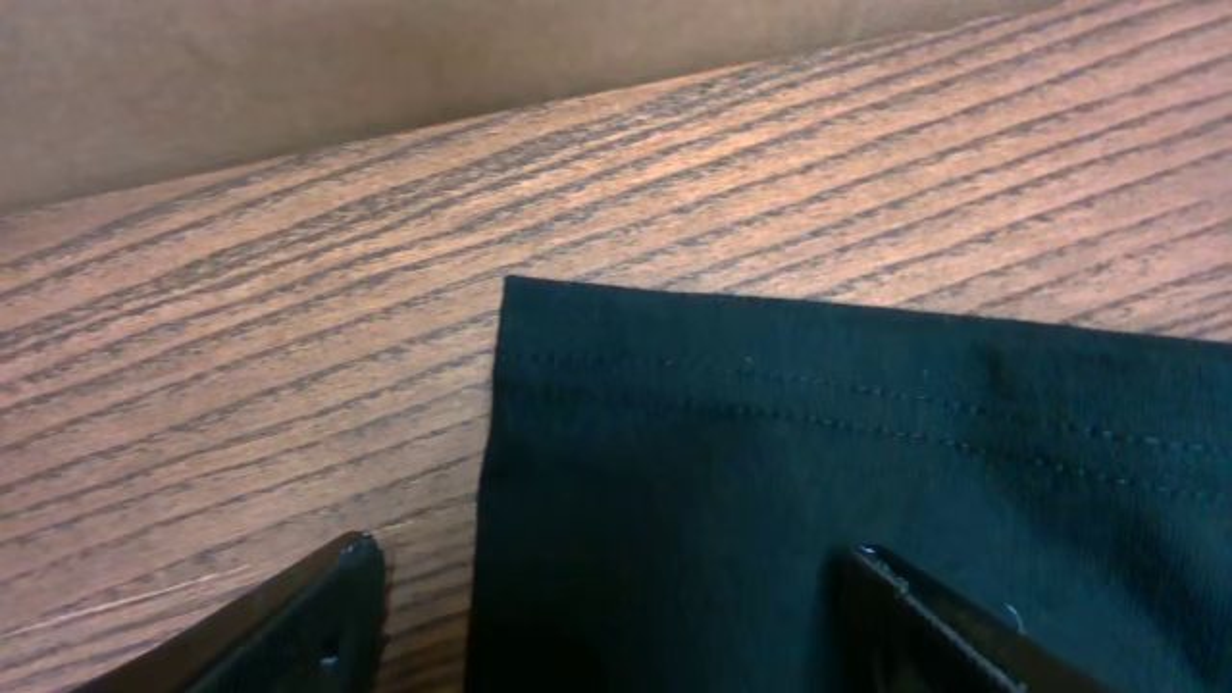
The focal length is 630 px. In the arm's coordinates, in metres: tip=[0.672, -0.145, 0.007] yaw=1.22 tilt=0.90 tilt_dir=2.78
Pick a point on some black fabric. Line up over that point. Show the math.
Black fabric: at (738, 436)
Where the gripper would land: (611, 572)
Error right in the image: about 0.021 m
Error up in the image: about 0.023 m
Image right, in the arm's axes = (cos(yaw), sin(yaw)) = (cos(1.22), sin(1.22)) = (0.344, 0.939)
Image up, in the arm's axes = (-sin(yaw), cos(yaw)) = (-0.939, 0.344)
Move = error right * image right + error up * image up = 0.021 * (0.344, 0.939) + 0.023 * (-0.939, 0.344) = (-0.014, 0.028) m
Goal = tip + move = (0.672, -0.145) + (-0.014, 0.028) = (0.658, -0.117) m
Length of the move = sqrt((-0.014)^2 + 0.028^2) = 0.031 m
Lined up already (within 0.02 m)? 0.031 >= 0.02, so no
